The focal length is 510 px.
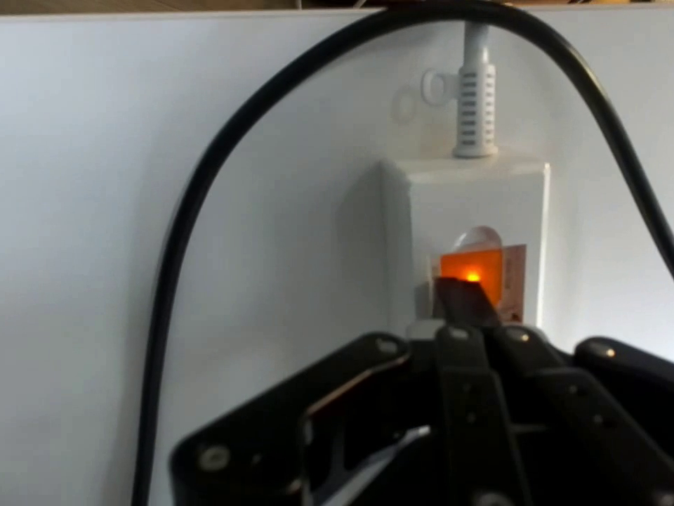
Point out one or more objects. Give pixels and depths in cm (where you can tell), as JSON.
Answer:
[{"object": "white cord", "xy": [476, 113]}, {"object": "orange-lit switch", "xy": [472, 262], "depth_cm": 16.8}, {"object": "black cable", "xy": [161, 330]}, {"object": "table", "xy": [42, 247], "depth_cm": 19.2}]

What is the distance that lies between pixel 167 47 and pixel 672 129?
0.186m

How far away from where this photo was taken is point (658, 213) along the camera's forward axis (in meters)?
0.178

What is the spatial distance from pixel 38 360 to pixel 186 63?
5.04 inches

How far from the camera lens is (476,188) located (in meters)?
0.161

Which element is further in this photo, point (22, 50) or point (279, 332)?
point (279, 332)

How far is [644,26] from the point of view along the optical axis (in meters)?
0.178

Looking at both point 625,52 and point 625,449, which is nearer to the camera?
point 625,449

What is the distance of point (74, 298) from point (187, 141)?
7.5cm

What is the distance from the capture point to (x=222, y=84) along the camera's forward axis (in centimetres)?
17.7

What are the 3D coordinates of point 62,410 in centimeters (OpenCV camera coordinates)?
(-11.1, 6.4, 21.6)

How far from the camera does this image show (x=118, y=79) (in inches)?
6.87

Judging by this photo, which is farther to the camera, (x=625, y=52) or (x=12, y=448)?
(x=12, y=448)

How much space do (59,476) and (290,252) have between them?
0.142 meters

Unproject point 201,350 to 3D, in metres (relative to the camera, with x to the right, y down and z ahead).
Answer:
(-0.054, 0.039, 0.210)

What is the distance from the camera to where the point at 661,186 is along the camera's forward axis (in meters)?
0.199

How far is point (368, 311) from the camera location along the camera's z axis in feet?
0.685

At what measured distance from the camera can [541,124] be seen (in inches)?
7.38
